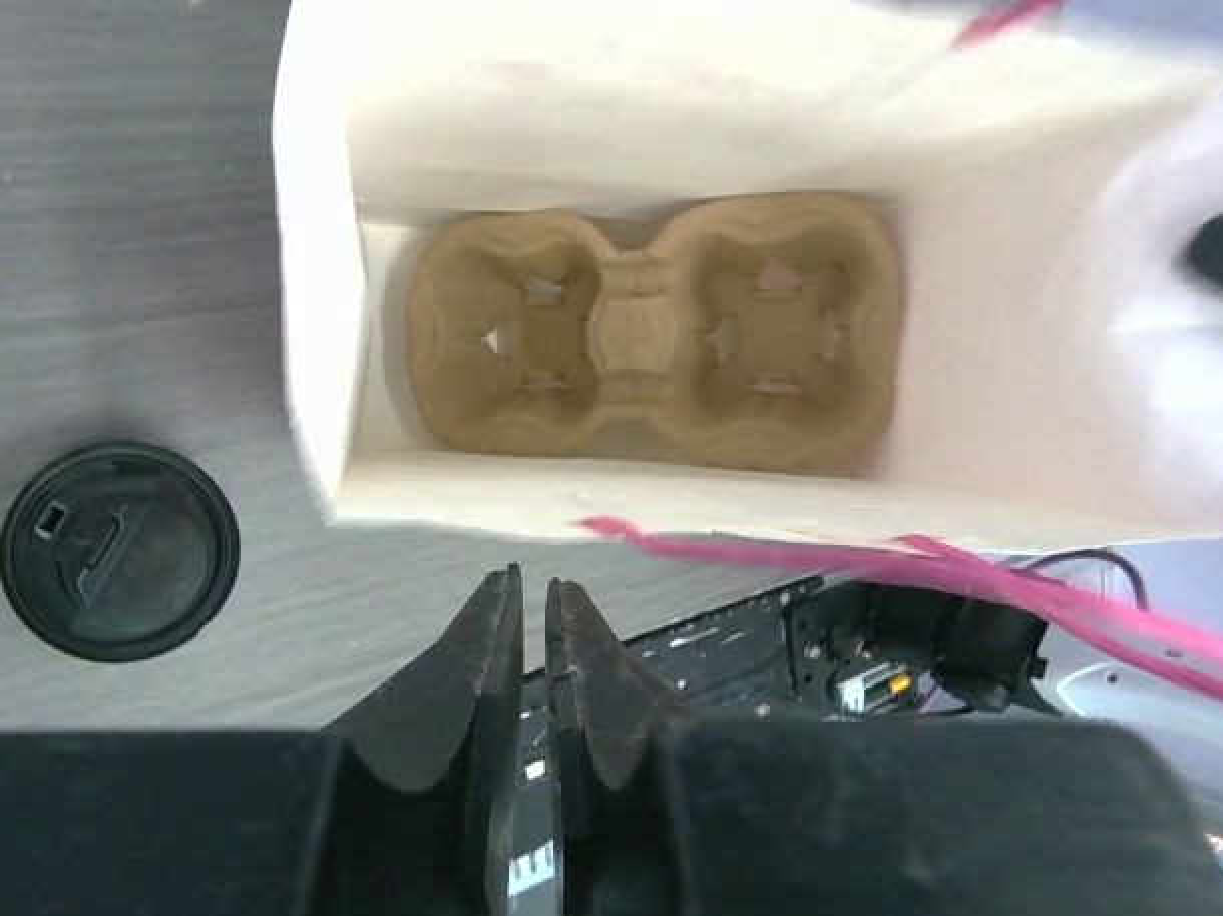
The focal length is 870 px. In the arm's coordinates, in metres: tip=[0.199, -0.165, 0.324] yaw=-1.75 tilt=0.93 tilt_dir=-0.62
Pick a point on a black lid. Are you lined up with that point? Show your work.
Black lid: at (117, 552)
Spot straight below the gripper: (217, 488)
Offset right in the image ≈ -0.047 m
Offset up in the image ≈ -0.024 m
Image right, in the arm's axes = (cos(yaw), sin(yaw)) = (cos(-1.75), sin(-1.75)) = (-0.178, -0.984)
Image up, in the arm's axes = (-sin(yaw), cos(yaw)) = (0.984, -0.178)
Move = offset right × image right + offset up × image up = -0.047 × (-0.178, -0.984) + (-0.024) × (0.984, -0.178) = (-0.015, 0.051) m
New position = tip + move = (0.199, -0.165) + (-0.015, 0.051) = (0.184, -0.114) m
Length of the move = √((-0.015)² + 0.051²) = 0.053 m
Lined up (within 0.02 m)? 0.053 ≥ 0.02, so no
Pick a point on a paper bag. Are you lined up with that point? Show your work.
Paper bag: at (1043, 149)
Spot straight below the gripper: (217, 488)
Offset right in the image ≈ 0.198 m
Offset up in the image ≈ 0.115 m
Image right, in the arm's axes = (cos(yaw), sin(yaw)) = (cos(-1.75), sin(-1.75)) = (-0.178, -0.984)
Image up, in the arm's axes = (-sin(yaw), cos(yaw)) = (0.984, -0.178)
Move = offset right × image right + offset up × image up = 0.198 × (-0.178, -0.984) + 0.115 × (0.984, -0.178) = (0.078, -0.215) m
New position = tip + move = (0.199, -0.165) + (0.078, -0.215) = (0.277, -0.380) m
Length of the move = √(0.078² + (-0.215)²) = 0.229 m
Lined up (within 0.02 m)? 0.229 ≥ 0.02, so no
